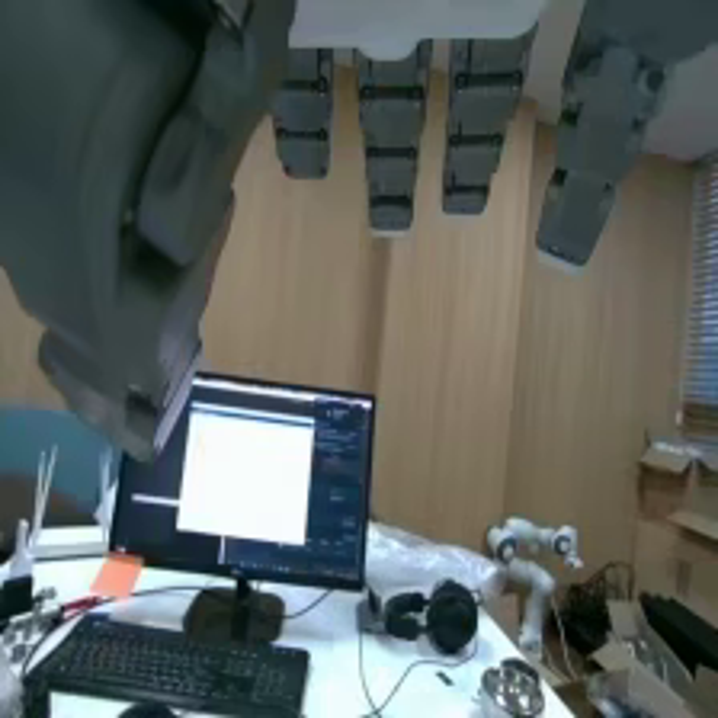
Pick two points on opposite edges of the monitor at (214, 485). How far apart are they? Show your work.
Actual span ≈ 54.5 cm
Opposite edges: (119, 473), (367, 506)
Span in the image = √((367 - 119)² + (506 - 473)²) = 250 px
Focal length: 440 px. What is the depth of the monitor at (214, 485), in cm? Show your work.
Depth = focal length × actual span / span in the image = 440 × 54.5 / 250 = 95.9 cm
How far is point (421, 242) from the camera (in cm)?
276.6
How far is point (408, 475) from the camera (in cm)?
267.0
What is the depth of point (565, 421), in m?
3.13
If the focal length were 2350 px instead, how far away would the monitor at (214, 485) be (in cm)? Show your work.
Depth = focal length × actual span / span in the image = 2350 × 54.5 / 250 = 512.3 cm
